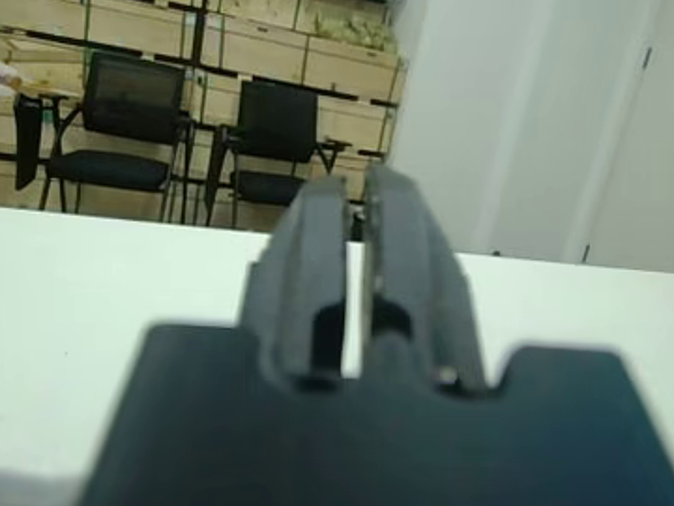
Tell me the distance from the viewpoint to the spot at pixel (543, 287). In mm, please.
Approximately 727mm.
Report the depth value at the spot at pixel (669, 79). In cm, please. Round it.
It's 293cm away.
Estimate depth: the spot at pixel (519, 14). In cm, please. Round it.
Its depth is about 302cm.
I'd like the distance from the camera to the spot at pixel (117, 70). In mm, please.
Close to 2402mm.
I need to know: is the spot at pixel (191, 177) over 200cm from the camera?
yes
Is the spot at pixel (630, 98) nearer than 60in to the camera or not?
no
